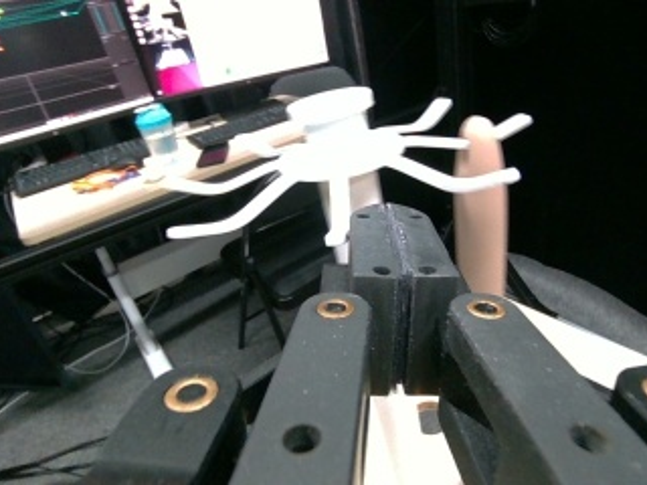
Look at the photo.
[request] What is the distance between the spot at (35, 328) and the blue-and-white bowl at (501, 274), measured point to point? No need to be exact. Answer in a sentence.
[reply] This photo doesn't show any blue-and-white bowl.
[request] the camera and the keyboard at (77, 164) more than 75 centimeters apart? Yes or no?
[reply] yes
